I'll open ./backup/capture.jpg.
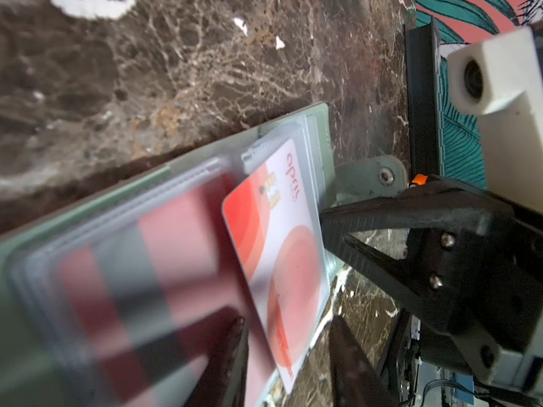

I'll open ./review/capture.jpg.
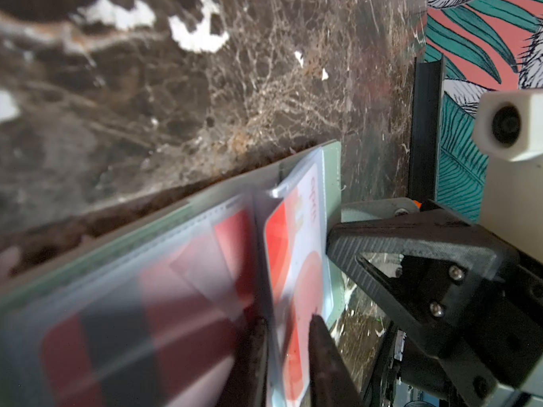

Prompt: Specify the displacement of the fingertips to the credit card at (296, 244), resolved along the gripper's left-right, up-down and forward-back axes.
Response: 0.2 in right, 0.7 in up, 0.9 in forward.

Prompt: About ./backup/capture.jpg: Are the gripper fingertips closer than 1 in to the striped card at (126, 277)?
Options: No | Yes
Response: No

